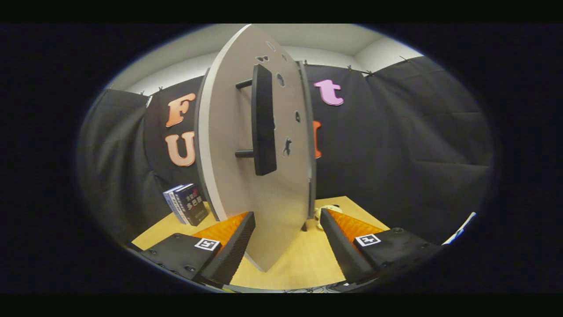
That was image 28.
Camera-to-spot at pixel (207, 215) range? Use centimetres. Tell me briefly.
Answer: Roughly 70.4 cm.
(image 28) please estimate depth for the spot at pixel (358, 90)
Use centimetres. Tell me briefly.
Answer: Maybe 84.7 cm.
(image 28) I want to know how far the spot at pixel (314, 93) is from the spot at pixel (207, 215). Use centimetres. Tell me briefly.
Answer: The distance is about 112.4 cm.
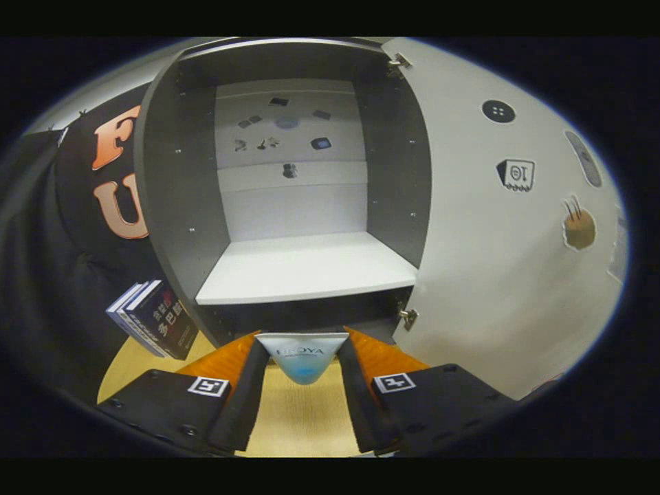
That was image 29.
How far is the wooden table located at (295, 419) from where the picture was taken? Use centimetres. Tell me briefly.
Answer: 32.0 cm or so.
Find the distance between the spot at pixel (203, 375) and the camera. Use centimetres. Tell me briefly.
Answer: Looks like 7.6 cm.
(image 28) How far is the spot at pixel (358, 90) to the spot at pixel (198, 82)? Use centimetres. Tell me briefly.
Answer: I'd say 120.2 cm.
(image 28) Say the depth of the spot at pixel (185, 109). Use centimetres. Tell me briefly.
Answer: That's 78.1 cm.
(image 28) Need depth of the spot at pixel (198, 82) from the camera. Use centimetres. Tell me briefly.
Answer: I'd say 75.6 cm.
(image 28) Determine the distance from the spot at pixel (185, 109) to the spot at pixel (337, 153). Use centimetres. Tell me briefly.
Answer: ~112.9 cm
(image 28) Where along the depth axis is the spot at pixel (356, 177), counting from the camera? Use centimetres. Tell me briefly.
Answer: 93.3 cm from the camera.
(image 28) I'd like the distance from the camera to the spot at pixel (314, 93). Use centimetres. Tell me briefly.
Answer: Looks like 87.5 cm.
